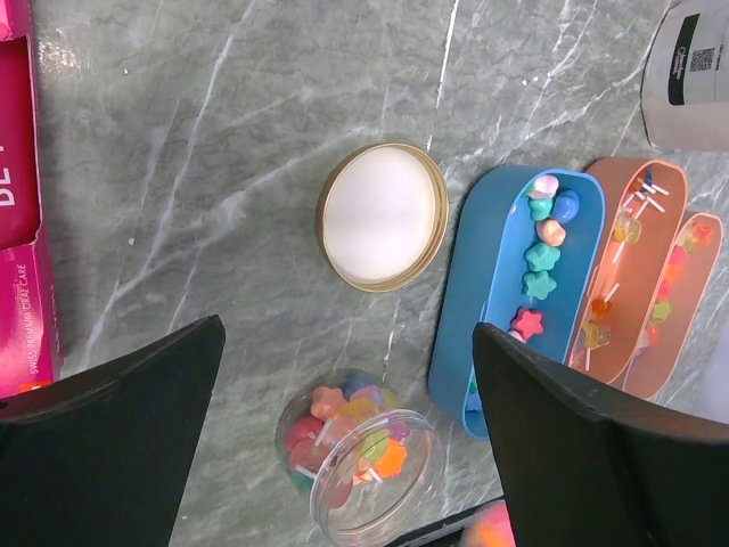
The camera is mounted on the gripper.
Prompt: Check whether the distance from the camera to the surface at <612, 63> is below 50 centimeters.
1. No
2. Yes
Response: 2

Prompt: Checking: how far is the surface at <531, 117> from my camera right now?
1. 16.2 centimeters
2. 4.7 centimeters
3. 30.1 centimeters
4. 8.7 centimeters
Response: 3

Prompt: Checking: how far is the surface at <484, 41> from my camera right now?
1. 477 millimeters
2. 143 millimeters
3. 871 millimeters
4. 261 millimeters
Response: 4

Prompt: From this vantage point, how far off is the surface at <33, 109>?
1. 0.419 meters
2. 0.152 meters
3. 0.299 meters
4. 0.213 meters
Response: 2

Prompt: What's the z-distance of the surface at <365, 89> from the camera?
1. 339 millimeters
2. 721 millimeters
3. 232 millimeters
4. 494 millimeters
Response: 3

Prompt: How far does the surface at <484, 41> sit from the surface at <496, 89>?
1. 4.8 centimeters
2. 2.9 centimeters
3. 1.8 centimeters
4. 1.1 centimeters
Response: 2

